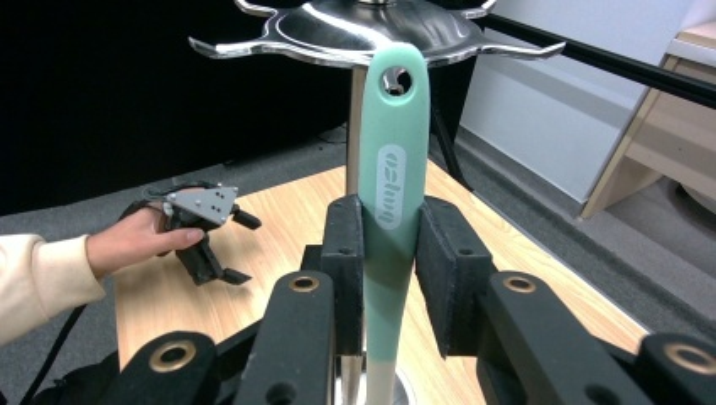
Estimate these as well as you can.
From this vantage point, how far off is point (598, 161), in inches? 54.6
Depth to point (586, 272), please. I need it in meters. 1.331
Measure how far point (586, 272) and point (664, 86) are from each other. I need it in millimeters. 703
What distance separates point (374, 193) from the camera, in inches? 3.8
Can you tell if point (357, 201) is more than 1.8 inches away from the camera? yes
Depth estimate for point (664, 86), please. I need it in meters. 0.889
